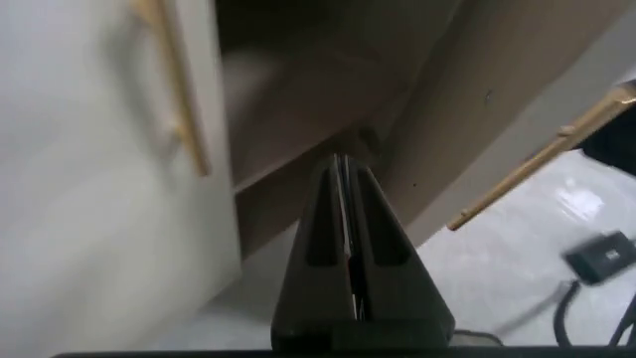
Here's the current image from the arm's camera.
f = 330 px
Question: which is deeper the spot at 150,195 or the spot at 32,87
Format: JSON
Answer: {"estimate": "spot at 150,195"}

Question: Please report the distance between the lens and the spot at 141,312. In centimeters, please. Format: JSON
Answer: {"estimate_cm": 43.7}

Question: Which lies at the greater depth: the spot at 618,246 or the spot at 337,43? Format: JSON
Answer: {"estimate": "spot at 618,246"}

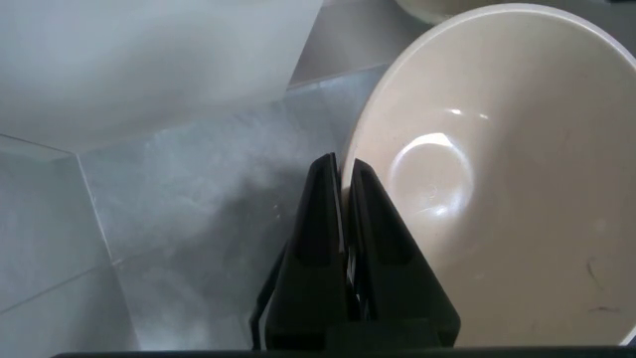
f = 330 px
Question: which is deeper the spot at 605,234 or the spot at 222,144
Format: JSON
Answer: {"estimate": "spot at 222,144"}

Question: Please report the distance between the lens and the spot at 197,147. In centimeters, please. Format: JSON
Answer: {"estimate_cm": 70.1}

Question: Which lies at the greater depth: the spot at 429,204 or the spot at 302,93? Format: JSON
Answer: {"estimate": "spot at 302,93"}

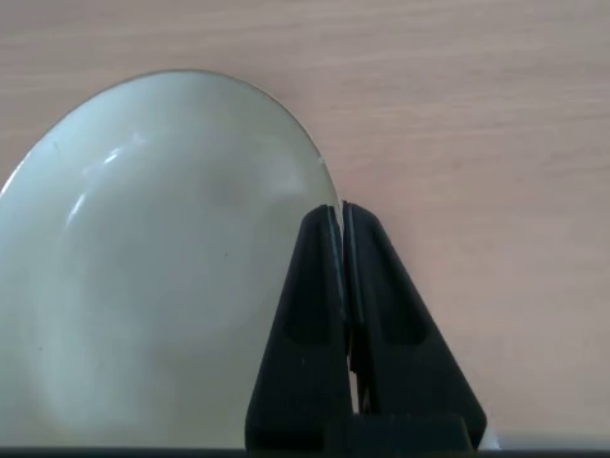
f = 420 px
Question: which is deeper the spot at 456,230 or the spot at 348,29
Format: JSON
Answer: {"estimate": "spot at 348,29"}

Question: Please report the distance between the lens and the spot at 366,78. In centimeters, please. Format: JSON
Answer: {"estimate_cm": 23.2}

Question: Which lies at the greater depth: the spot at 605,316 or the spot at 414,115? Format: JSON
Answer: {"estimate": "spot at 414,115"}

